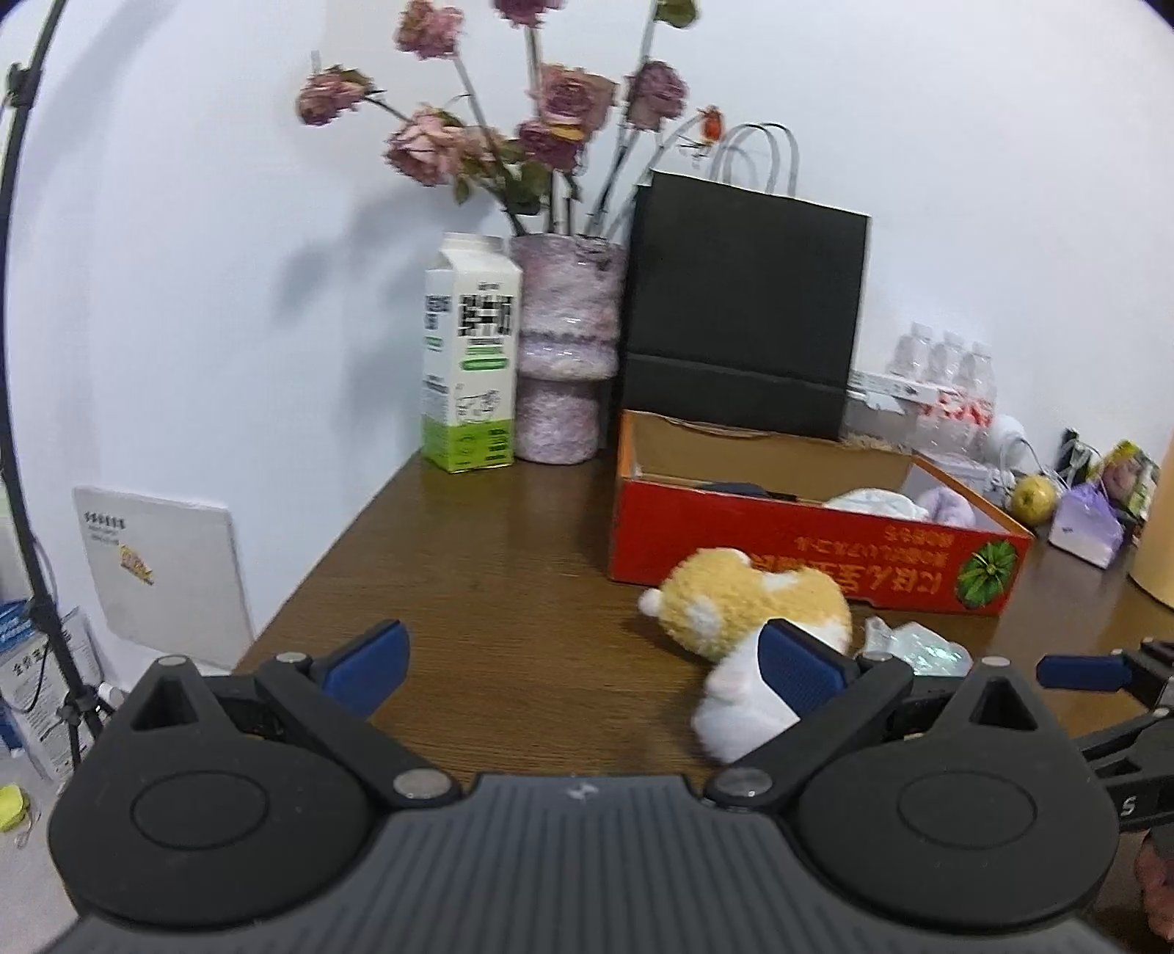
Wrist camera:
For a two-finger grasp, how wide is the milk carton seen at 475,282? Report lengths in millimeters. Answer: Around 90 mm, I'd say.
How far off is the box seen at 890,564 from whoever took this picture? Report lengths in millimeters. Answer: I'd estimate 330 mm.
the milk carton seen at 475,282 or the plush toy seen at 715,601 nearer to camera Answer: Pretty sure it's the plush toy.
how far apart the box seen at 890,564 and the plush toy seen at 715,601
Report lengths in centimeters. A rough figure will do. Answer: I'd say 16 cm.
